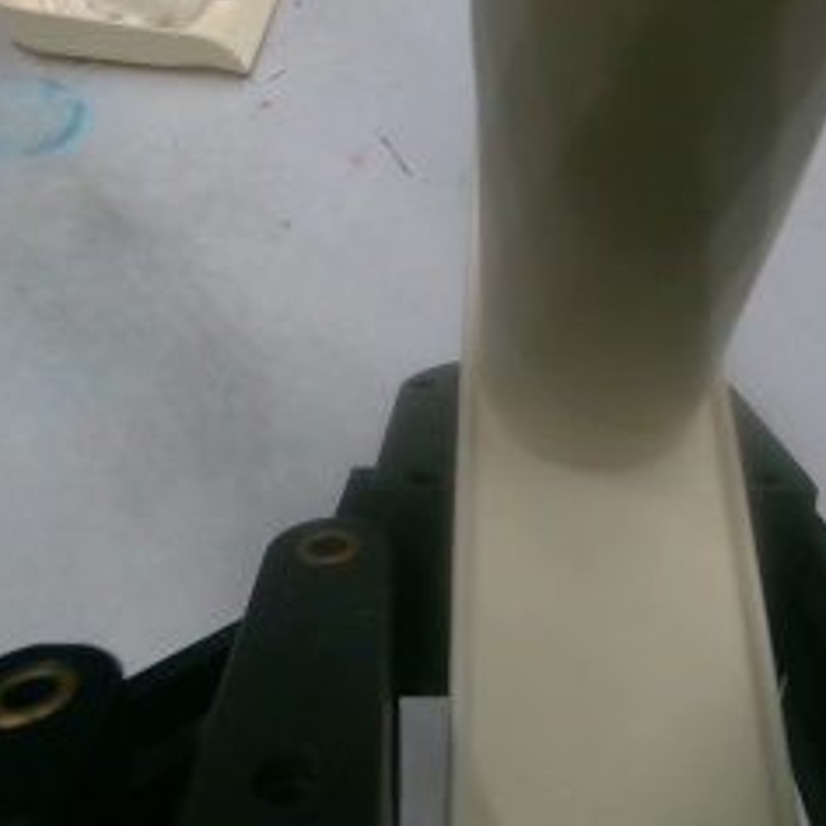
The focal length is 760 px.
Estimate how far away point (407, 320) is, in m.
0.22
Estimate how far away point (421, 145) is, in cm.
26.4
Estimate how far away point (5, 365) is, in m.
0.21
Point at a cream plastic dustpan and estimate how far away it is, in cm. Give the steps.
Pixel: (218, 40)
Edge pixels: (8, 29), (264, 29)
Apparent span = 264 − 8 = 256 px
True span ≈ 8.8 cm
Depth = focal length × true span / apparent span = 760 × 8.8 / 256 = 26.1 cm
